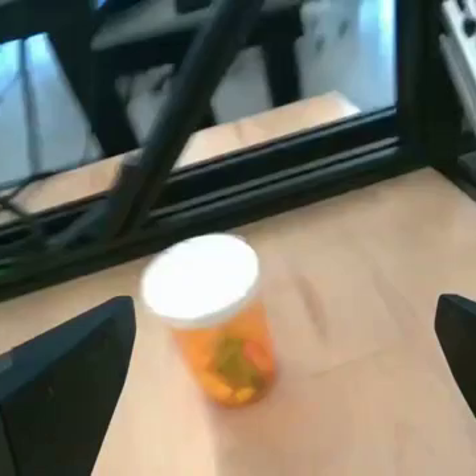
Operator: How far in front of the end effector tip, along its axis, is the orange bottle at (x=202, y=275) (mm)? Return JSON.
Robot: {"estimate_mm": 48}
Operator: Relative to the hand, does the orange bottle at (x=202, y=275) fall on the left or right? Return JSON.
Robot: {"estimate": "left"}
